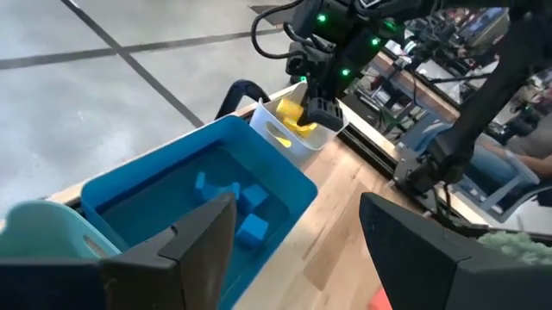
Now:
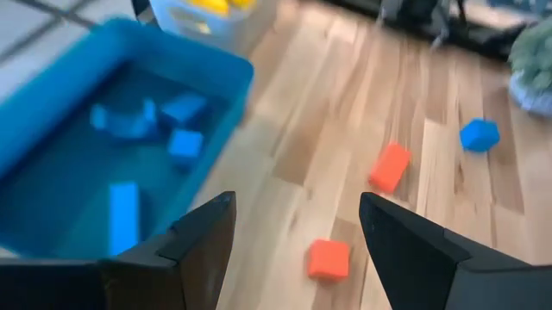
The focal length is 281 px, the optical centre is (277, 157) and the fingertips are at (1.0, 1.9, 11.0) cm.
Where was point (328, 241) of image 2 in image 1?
out of view
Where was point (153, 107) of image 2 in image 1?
[239, 188]
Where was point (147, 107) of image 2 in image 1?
[235, 186]
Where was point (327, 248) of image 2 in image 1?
out of view
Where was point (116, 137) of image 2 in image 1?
[204, 199]
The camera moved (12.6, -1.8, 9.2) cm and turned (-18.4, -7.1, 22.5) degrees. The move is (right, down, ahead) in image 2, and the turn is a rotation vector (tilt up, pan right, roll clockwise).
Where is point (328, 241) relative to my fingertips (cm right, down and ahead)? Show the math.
In image 1: out of view, so can't triangulate
Depth ≈ 25.7 cm
Right of the camera = (x - centre x) * depth / focal length = (328 - 277) * 25.7 / 281 = 4.7 cm
Down from the camera = (y - centre y) * depth / focal length = (241 - 157) * 25.7 / 281 = 7.7 cm
From the fingertips = (right, down, depth) - fingertips = (4.7, 7.7, 25.7) - (1.0, 1.9, 11.0) = (3.7, 5.8, 14.7) cm
Would the fingertips close on that exact spot? no
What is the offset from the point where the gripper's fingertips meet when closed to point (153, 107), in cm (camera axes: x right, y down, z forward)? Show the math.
In image 1: (239, 188)
Lens distortion: small
With the camera's turn undone = (239, 188) rotated by (18.4, 7.1, -22.5) degrees = (270, 105)
Disparity in x = 270 - 153 = 117 px
Pixels from centre = 270 - 277 = -7 px
Depth = (focal length * move right - pixels from centre * move ahead) / disparity = (281 * 12.6 - (-7) * 9.2) / 117 = (3540.6 - (-64.4)) / 117 = 3605 / 117 = 30.8 cm
Right of the camera ≈ -13.7 cm
Down from the camera ≈ -5.6 cm
From the fingertips = (right, down, depth) - fingertips = (-13.7, -5.6, 30.8) - (1.0, 1.9, 11.0) = (-14.7, -7.5, 19.8) cm
Would the fingertips close on that exact spot? no
